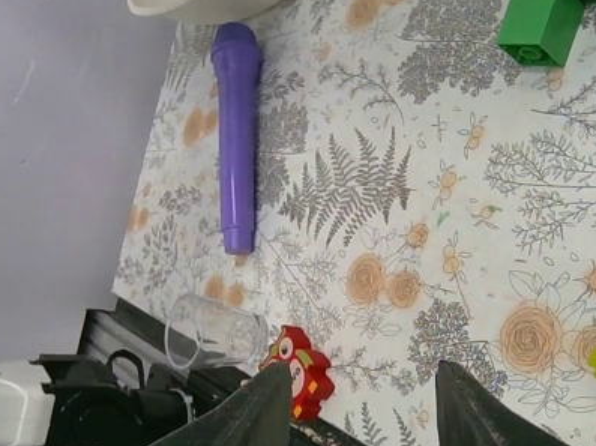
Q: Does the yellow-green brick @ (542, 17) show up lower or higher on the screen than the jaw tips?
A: higher
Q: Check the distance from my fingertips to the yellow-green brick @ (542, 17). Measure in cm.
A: 27.7 cm
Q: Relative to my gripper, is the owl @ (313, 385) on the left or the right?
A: left
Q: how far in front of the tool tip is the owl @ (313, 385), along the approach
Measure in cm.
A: 15.7 cm
